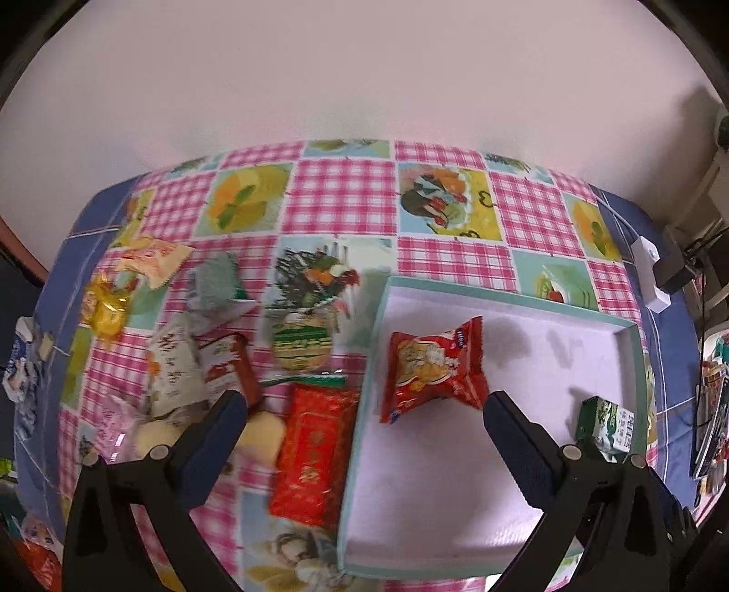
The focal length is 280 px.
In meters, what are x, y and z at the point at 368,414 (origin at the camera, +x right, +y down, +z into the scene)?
(0.004, 0.077, 0.202)

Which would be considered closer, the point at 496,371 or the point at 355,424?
the point at 355,424

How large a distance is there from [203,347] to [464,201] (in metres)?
0.31

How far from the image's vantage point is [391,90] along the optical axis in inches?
10.69

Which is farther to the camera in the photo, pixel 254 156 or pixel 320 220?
pixel 254 156

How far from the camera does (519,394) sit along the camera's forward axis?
20.6 centimetres

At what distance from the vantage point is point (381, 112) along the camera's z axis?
30.2 cm

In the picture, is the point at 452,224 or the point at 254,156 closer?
the point at 452,224

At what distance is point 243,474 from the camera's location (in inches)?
7.31

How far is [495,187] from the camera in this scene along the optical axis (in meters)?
0.30

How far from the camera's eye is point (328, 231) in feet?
0.92

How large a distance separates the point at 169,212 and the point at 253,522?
0.39 metres

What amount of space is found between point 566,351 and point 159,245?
43.9cm

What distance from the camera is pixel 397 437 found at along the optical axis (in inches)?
7.73

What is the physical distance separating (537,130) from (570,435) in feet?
1.28

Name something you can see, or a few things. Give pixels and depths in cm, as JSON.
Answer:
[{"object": "white packet", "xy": [176, 369], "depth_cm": 20.4}, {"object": "red snack packet", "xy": [433, 371], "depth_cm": 16.8}, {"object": "red flat packet", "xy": [315, 451], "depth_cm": 18.6}]

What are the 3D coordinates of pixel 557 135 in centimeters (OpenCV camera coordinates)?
(29.0, -26.4, 27.7)

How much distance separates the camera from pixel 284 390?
21.7cm
